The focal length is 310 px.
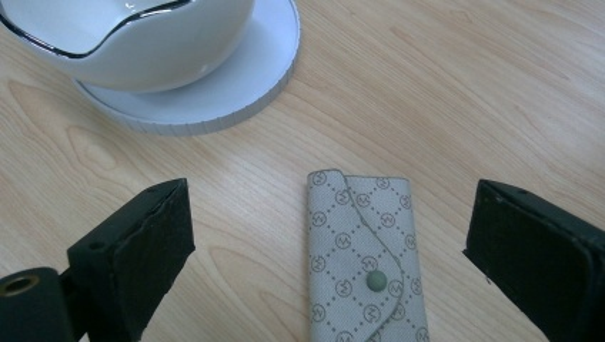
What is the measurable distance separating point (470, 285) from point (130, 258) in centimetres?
19.6

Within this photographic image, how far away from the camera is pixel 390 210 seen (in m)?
0.18

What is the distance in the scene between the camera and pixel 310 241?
0.17 meters

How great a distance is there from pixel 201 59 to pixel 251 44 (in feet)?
0.23

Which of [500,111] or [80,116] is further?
[500,111]

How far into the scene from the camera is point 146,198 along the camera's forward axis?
7.9 centimetres

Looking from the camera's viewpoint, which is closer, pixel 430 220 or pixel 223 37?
pixel 223 37

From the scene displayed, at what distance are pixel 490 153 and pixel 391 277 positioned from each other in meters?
0.13

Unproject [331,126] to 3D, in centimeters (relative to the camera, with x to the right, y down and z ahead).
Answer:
(2.1, -3.2, 22.1)

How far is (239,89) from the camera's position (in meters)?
0.21

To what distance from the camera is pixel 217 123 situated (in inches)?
8.05

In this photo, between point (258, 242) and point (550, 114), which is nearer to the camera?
point (258, 242)

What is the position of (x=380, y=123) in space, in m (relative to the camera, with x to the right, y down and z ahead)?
(0.057, -0.034, 0.226)

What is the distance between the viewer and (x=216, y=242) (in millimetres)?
186

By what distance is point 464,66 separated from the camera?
0.827 ft

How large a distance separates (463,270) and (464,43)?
0.19m

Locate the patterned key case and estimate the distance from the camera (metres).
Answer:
[367, 262], 0.164 metres

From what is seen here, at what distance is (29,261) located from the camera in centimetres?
17.3
